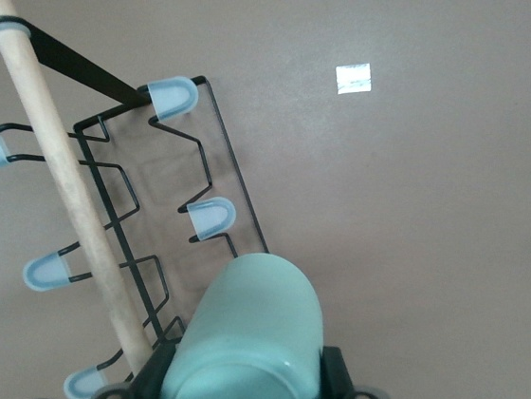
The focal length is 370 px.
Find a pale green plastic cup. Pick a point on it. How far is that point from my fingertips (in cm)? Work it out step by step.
Where the fingertips would meet: pixel (251, 363), depth ≈ 16.4 cm
Pale green plastic cup: pixel (240, 389), depth ≈ 12.2 cm
Ahead = object depth - fingertip depth = 12.2 - 16.4 = -4.2 cm
Right of the fingertips ≈ -0.1 cm
Down from the fingertips ≈ -0.6 cm
Total distance = sqrt(ahead^2 + right^2 + down^2) = sqrt((-4.2)^2 + (-0.1)^2 + (-0.6)^2) = 4.2 cm
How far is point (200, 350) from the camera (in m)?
0.125
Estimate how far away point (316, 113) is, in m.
0.338
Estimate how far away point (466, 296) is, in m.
0.357
